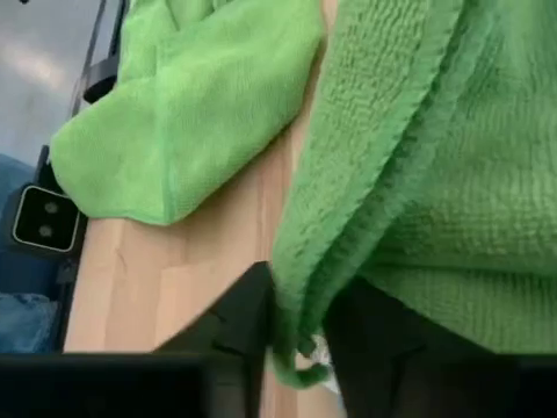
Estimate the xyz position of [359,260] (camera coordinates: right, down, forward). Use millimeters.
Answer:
(18, 12, 86)

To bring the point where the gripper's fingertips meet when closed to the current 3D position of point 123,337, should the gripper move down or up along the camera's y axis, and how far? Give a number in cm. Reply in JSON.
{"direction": "down", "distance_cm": 6.2}

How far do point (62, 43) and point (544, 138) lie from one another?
10.412 feet

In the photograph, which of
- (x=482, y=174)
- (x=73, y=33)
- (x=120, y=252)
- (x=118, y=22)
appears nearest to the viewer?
(x=482, y=174)

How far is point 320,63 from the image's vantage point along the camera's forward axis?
0.731 ft

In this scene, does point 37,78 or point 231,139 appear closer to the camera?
point 231,139

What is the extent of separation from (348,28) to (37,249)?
262mm

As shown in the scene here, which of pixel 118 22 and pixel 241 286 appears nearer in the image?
pixel 241 286

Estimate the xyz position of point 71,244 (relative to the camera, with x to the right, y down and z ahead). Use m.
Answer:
(-0.158, 0.027, 0.275)

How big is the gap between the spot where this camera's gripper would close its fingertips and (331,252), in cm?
2.6

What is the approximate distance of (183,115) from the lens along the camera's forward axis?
0.705 feet

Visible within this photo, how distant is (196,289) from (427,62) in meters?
0.175

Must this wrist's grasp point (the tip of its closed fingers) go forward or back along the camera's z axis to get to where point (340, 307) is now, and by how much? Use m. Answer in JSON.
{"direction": "back", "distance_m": 0.026}

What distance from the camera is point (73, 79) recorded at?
228.7cm

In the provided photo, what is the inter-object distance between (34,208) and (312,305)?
9.86 inches

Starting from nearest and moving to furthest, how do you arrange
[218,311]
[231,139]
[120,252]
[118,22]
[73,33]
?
[218,311] < [231,139] < [120,252] < [118,22] < [73,33]

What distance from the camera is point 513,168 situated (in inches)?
4.02

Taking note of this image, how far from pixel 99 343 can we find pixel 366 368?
223 millimetres

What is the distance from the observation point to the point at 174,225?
9.47 inches

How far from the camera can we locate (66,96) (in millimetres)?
2250

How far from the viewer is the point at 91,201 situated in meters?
0.273

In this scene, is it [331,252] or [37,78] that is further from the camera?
[37,78]

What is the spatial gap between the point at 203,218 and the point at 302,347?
0.150 meters

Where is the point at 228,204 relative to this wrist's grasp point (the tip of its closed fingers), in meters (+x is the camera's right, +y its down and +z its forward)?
(-0.034, -0.021, 0.114)

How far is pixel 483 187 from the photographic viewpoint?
0.333 ft

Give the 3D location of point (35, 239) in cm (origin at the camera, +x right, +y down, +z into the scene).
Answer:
(-17.3, 2.2, 25.5)

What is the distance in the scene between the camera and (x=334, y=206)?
8.2 centimetres
